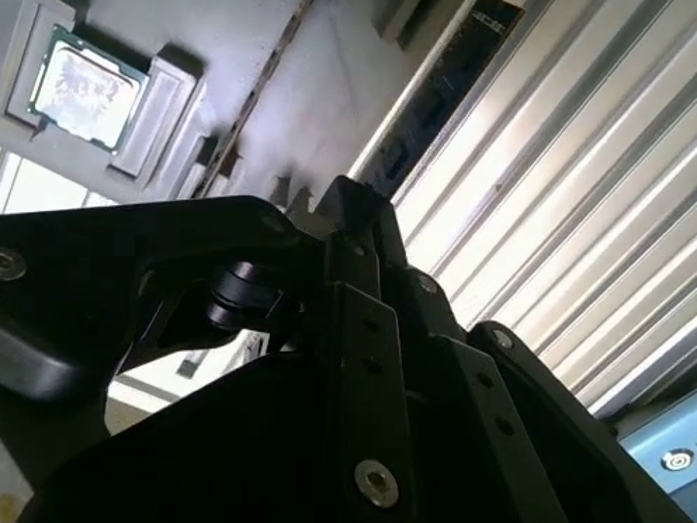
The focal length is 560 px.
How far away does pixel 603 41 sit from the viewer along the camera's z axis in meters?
0.22

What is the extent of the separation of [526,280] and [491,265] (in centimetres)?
2.1

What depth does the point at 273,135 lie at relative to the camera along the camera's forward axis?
9.03 inches

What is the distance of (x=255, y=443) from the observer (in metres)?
0.07

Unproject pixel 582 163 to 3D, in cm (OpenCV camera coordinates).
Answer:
(10.5, -4.4, 24.8)

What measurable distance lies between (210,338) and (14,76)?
0.17 metres

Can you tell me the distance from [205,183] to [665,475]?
29.4cm

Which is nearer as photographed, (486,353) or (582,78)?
(486,353)

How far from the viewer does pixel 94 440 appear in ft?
0.22

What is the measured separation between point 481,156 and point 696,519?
0.27m

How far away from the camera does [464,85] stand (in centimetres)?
13.4

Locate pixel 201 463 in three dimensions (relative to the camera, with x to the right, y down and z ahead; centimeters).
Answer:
(-1.7, 2.4, 6.7)

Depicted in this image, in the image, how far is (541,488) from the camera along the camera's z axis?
7.3 centimetres

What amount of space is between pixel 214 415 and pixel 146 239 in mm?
32

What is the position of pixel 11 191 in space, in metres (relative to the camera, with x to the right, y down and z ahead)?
(-0.153, -0.032, 0.247)

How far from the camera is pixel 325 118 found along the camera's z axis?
0.23 metres

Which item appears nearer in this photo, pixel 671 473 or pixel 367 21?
pixel 367 21

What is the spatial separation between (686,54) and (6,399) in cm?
25.8

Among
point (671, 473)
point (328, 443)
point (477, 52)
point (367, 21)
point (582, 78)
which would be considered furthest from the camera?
point (671, 473)

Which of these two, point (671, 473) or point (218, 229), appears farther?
point (671, 473)

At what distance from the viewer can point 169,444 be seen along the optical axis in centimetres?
6.7

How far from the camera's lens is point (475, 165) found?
247 mm

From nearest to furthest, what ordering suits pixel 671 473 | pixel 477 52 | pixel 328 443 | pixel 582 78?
pixel 328 443 → pixel 477 52 → pixel 582 78 → pixel 671 473
